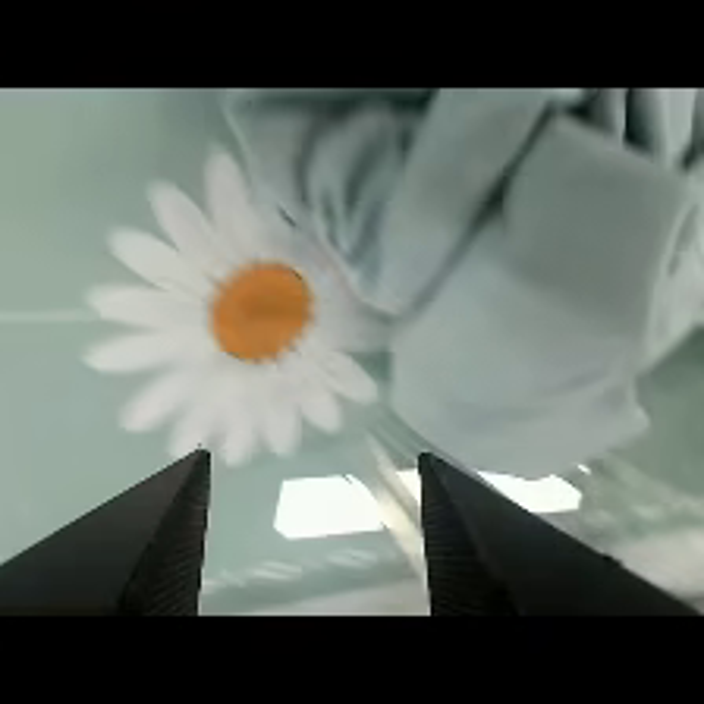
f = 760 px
**Check which of the spot at (359, 419) and the spot at (20, 466) is farther from the camera. Tell me briefly.**
My answer is the spot at (359, 419).

**How far from the camera would you say the spot at (73, 268) is? Tell me briefly.**
Close to 9.7 inches.

**Seen from the camera, which is farther off, the spot at (215, 344) or the spot at (347, 548)? Tell me briefly.**
That would be the spot at (347, 548).

**How far off is the spot at (350, 438) from whoever took this picture? Tell me briefly.**
That's 12.1 inches.

**camera to the spot at (586, 535) distance pls
Tell me briefly.**
It's roughly 15.2 inches from the lens.

**Checking: how far is the spot at (350, 438) from the spot at (347, 548)? Tell me briefly.**
I'd say 2.0 inches.

